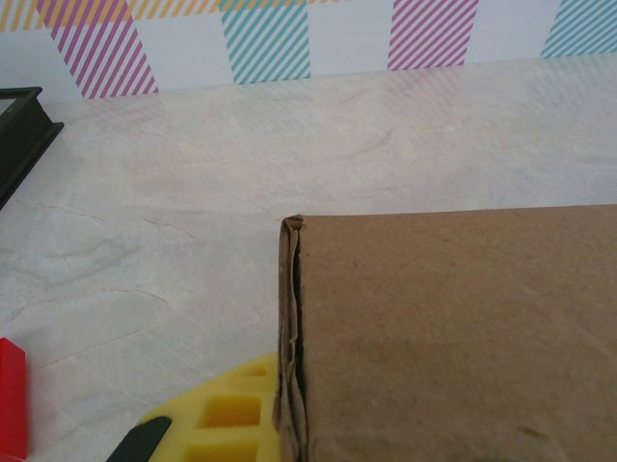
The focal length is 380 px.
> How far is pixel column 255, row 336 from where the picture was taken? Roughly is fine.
22 centimeters
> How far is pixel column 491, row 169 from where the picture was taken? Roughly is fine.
31 centimeters
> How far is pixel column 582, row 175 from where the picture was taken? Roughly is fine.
30 centimeters
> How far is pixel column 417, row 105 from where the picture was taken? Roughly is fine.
38 centimeters
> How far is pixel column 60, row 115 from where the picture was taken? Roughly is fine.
41 centimeters
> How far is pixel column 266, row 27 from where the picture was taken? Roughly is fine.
39 centimeters
